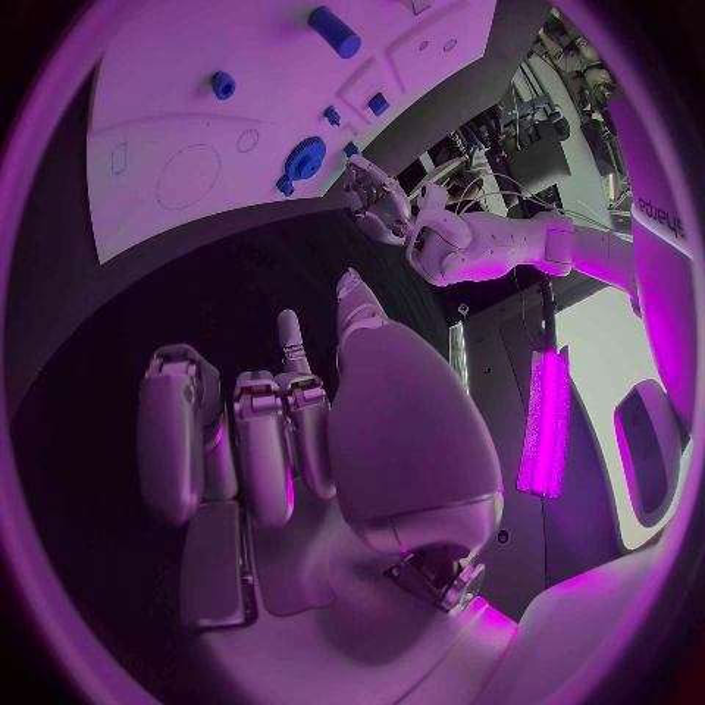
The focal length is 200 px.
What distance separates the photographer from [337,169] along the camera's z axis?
309mm

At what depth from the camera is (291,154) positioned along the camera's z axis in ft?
0.632

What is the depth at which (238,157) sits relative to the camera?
0.142 m

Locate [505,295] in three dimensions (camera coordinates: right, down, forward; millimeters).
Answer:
(2016, -570, 1994)

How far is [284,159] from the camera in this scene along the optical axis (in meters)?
0.194

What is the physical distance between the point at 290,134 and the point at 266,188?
7.6 cm

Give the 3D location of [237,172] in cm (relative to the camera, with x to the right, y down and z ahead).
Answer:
(-11.7, -15.3, 15.8)

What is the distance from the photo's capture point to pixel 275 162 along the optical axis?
0.188 metres

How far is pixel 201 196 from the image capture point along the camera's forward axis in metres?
0.144

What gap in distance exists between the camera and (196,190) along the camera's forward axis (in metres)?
0.132

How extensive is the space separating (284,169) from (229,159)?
0.095 metres

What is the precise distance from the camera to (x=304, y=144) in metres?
0.187

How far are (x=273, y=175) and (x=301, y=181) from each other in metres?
0.074

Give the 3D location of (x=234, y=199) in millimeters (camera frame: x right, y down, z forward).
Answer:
(-137, -149, 190)

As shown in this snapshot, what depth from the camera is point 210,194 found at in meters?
0.153
